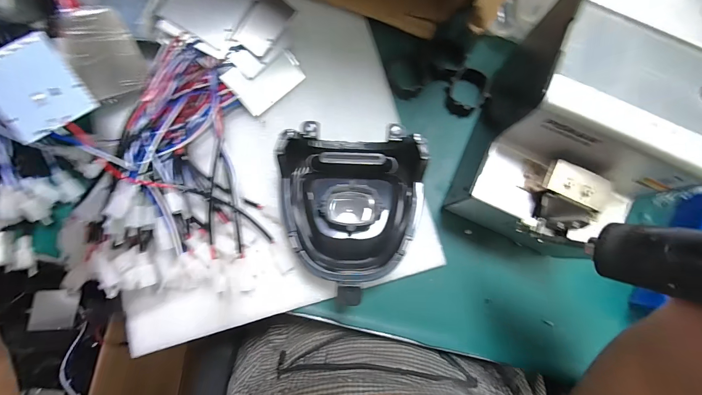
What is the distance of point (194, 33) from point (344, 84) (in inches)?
5.99

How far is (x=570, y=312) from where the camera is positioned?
0.31 m

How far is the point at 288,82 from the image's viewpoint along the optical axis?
340 millimetres

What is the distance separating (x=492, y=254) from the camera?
0.33 m

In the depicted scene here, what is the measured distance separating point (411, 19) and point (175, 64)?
9.65 inches

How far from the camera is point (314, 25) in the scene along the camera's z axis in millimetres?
345

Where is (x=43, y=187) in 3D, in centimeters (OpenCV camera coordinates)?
(-30.1, -1.0, 31.0)

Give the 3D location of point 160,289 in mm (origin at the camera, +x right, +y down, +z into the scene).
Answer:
(-182, 88, 303)

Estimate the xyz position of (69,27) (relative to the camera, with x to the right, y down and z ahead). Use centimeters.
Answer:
(-23.2, -14.0, 26.1)

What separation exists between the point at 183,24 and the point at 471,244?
1.151ft

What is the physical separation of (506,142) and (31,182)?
433 millimetres

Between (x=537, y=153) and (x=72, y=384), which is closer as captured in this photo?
(x=537, y=153)

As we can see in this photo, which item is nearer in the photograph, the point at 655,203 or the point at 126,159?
the point at 126,159

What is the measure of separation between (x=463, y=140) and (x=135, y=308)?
0.37m

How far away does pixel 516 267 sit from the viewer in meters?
0.33

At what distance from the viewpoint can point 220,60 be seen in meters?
0.30

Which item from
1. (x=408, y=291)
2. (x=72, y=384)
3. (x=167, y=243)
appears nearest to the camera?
(x=167, y=243)

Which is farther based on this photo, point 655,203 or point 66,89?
point 655,203

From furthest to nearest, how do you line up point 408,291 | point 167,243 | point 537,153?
point 408,291
point 167,243
point 537,153

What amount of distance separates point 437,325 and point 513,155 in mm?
183

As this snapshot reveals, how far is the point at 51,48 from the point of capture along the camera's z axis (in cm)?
25.6

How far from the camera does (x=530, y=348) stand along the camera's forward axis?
0.32 metres

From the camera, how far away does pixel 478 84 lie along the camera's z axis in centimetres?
34.6
